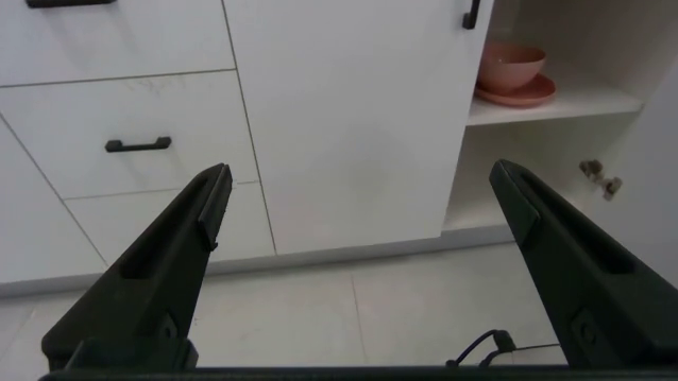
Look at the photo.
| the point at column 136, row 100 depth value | 0.561 metres |
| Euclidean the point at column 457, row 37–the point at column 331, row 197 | 0.370 metres |
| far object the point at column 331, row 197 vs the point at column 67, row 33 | the point at column 331, row 197 |
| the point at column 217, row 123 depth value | 0.598 metres |
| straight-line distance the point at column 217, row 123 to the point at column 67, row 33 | 0.231 metres |
